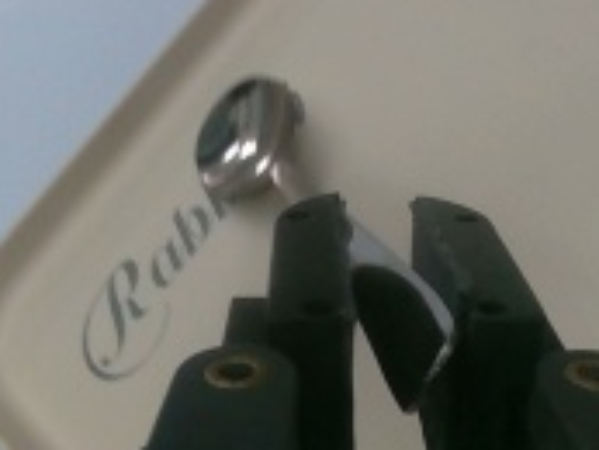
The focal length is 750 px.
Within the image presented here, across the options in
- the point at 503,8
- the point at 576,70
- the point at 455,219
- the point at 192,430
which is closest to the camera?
the point at 192,430

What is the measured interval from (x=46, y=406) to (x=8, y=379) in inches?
0.74

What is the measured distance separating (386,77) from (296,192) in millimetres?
42

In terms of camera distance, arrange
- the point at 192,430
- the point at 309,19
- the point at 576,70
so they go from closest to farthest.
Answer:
the point at 192,430 → the point at 576,70 → the point at 309,19

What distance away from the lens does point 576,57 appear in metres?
0.194

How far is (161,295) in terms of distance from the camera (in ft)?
0.700

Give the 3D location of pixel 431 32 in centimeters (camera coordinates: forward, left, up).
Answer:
(22.0, -3.8, 5.5)

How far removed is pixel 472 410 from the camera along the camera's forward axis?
8.5cm

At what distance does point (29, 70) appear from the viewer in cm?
30.8

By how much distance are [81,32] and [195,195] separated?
0.116 meters

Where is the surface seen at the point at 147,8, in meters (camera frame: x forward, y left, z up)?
(0.294, 0.058, 0.082)

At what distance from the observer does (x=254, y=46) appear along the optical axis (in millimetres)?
250

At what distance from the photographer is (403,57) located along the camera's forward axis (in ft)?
0.721

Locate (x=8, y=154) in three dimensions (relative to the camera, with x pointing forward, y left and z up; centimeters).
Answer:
(28.5, 10.8, 2.6)

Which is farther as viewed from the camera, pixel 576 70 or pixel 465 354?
pixel 576 70

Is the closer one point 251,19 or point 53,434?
point 53,434

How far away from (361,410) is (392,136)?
3.02 inches

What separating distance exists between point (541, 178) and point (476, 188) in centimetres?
1.6

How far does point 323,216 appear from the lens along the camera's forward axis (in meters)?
0.118

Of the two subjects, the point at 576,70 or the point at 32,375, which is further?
the point at 32,375

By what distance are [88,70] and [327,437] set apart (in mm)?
236

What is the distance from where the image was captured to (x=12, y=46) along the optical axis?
1.059 ft

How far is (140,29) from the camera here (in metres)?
0.289
